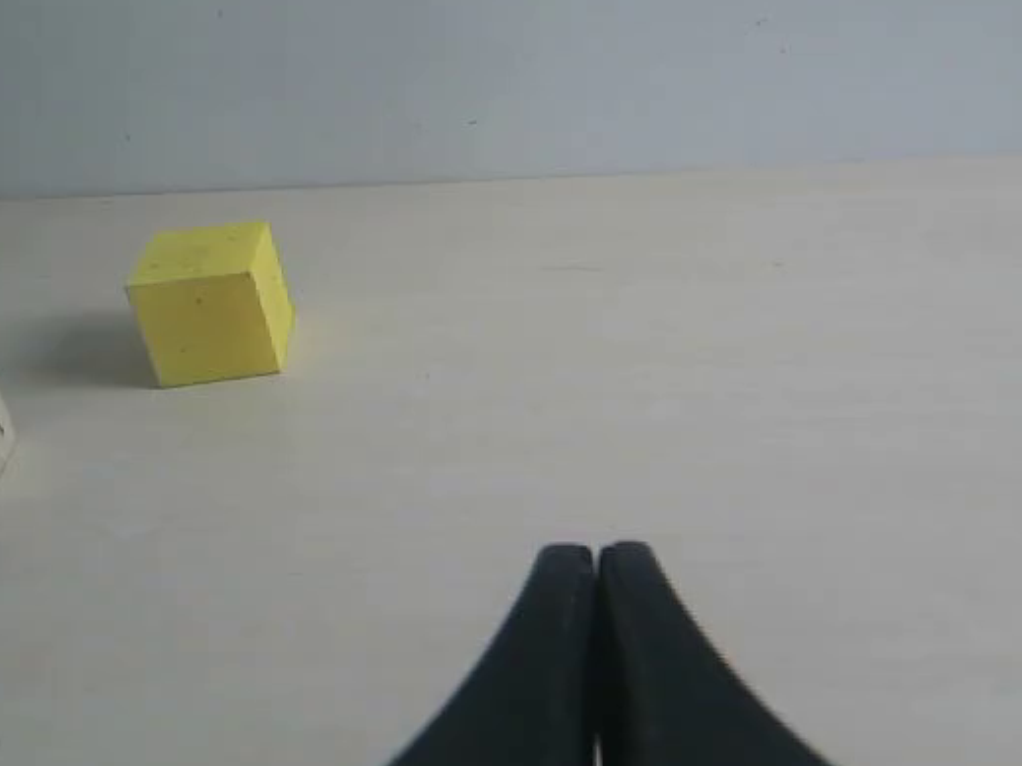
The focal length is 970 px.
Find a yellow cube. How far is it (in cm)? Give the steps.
Location: (207, 294)
Opposite edges: (136, 313), (288, 293)
Apparent size = √((288 − 136)² + (313 − 293)²) = 153 px
Physical size ≈ 7.7 cm
Depth = focal length × physical size ÷ apparent size = 970 × 7.7 ÷ 153 = 48.8 cm
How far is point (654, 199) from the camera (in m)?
0.657
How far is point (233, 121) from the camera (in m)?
0.694
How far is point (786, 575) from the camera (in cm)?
36.3
